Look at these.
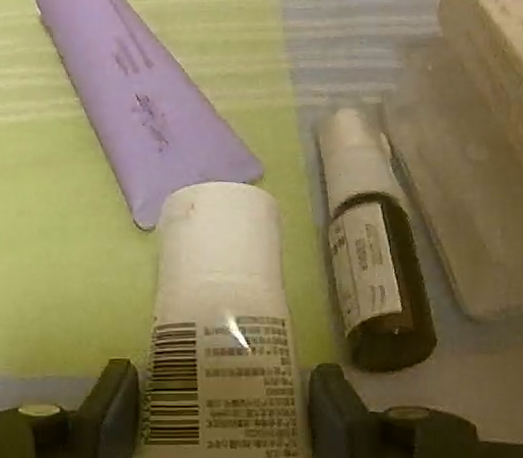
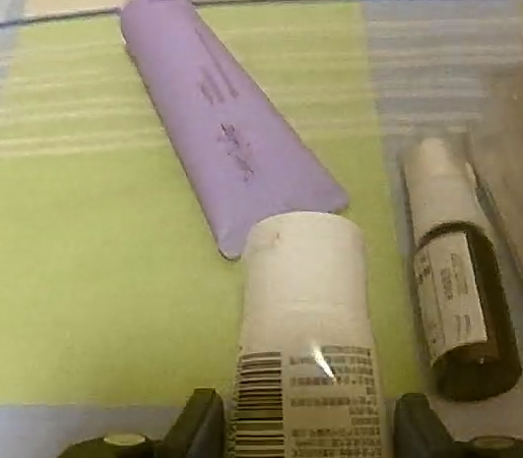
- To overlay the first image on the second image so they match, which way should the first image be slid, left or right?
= right
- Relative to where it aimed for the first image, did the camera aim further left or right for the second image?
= left
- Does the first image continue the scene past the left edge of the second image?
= no
